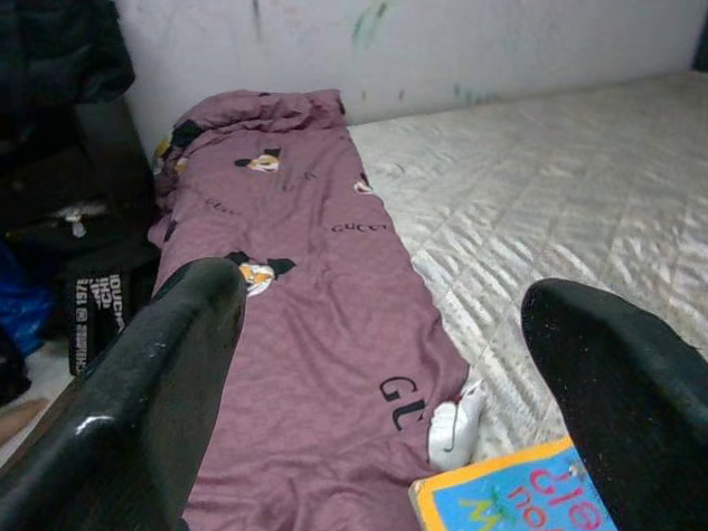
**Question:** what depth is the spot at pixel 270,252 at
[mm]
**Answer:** About 787 millimetres

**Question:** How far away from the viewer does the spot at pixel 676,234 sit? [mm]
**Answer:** About 740 millimetres

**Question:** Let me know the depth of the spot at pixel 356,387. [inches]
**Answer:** About 20.6 inches

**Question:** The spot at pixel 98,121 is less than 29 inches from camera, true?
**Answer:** No

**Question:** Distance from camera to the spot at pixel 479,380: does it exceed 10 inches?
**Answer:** Yes

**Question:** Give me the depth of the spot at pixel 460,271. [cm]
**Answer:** About 72.0 centimetres

